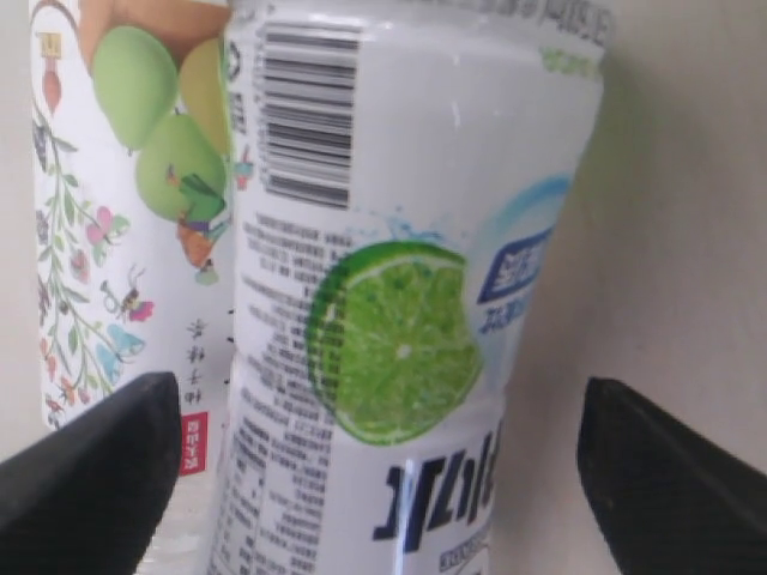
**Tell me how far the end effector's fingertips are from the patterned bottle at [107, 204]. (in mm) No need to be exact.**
76

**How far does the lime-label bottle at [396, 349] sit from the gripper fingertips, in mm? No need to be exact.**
29

